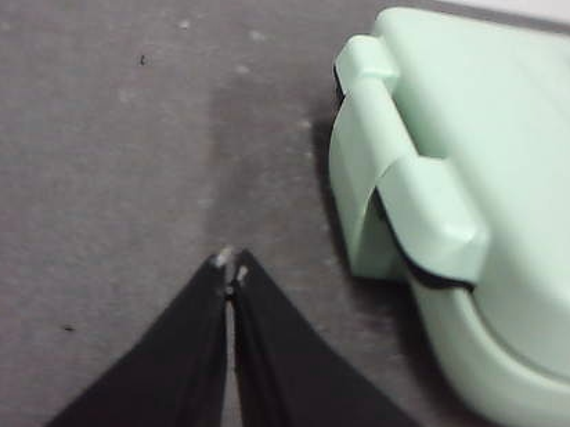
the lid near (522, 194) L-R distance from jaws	Right by 4.3 inches
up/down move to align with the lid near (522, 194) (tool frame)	Down by 1.5 inches
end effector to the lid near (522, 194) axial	4.2 inches
